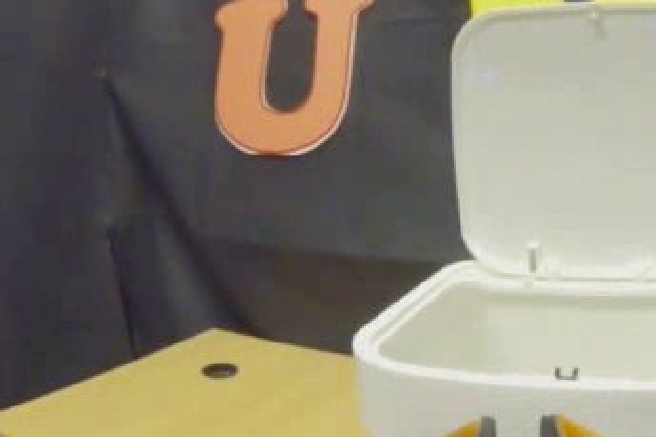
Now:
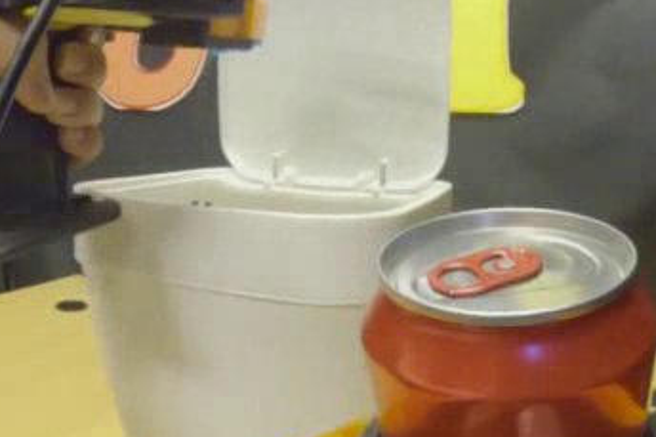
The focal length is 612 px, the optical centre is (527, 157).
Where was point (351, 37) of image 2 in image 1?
[623, 105]
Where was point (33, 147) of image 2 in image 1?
moved
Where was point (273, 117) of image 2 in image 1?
[526, 200]
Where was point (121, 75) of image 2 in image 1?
[244, 114]
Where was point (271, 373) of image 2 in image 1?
out of view
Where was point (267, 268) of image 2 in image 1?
out of view
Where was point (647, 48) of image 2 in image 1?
out of view
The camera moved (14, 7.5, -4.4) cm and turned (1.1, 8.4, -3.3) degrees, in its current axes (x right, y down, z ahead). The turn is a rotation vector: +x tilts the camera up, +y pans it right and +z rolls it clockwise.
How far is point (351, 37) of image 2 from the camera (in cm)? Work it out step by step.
Match in image 1: (623, 105)
Lens distortion: too large to triangulate
Depth ≈ 44.5 cm
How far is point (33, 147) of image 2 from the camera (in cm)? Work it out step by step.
Match in image 1: it moved, so can't triangulate
Depth ≈ 19.4 cm
